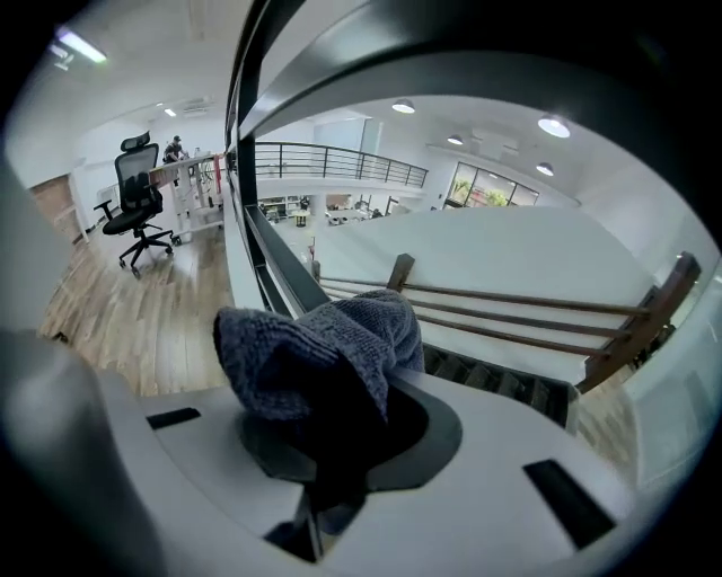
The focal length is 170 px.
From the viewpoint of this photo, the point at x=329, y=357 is 0.07 meters away.
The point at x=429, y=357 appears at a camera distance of 1.46 meters.
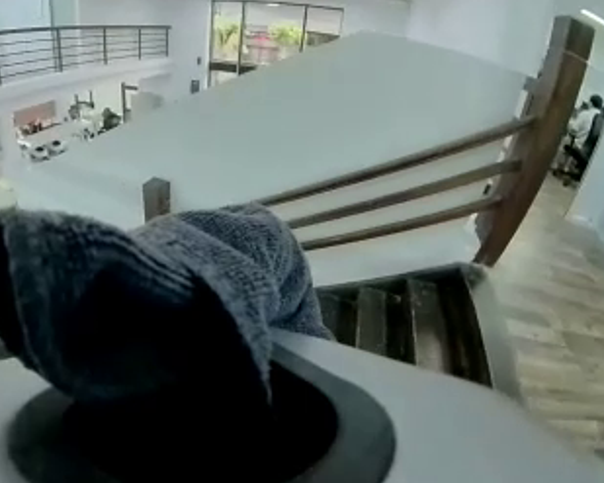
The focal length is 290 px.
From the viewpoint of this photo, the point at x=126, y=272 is 0.07 meters away.
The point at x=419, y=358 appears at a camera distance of 1.22 meters.
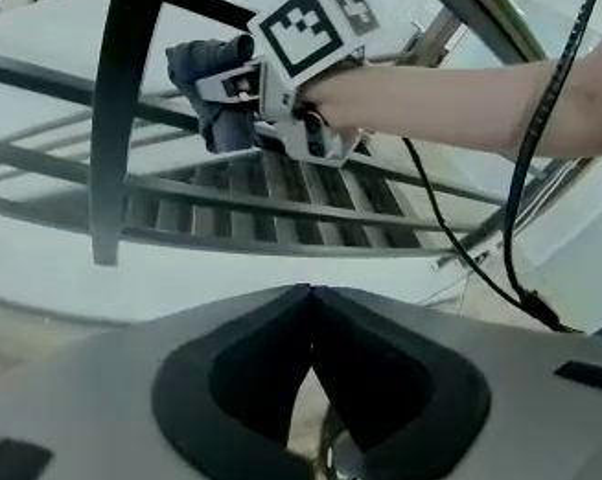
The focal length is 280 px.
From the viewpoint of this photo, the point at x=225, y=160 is 1.97 meters away.
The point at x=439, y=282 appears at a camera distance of 1.32 meters.
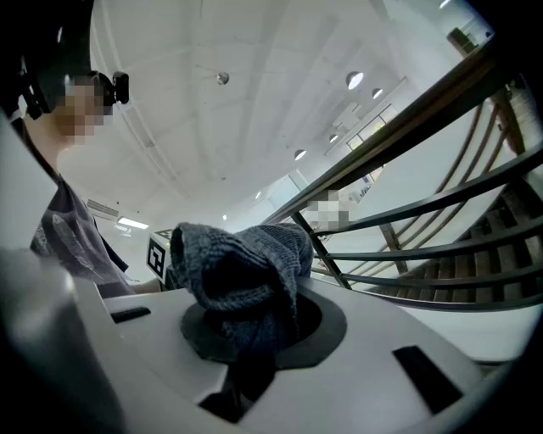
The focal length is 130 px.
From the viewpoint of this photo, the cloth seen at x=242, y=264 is 0.07 meters away.
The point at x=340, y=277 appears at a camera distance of 0.71 meters.
